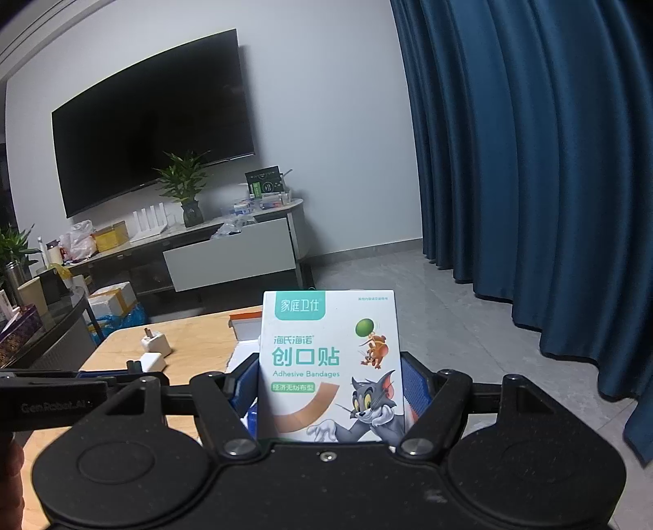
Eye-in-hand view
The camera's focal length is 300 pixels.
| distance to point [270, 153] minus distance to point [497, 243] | 51 centimeters |
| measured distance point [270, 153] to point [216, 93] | 47 centimeters |
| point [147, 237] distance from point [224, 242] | 56 centimeters |
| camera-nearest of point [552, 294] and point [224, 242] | point [552, 294] |
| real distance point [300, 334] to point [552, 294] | 94 centimeters |
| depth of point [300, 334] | 13 centimeters |
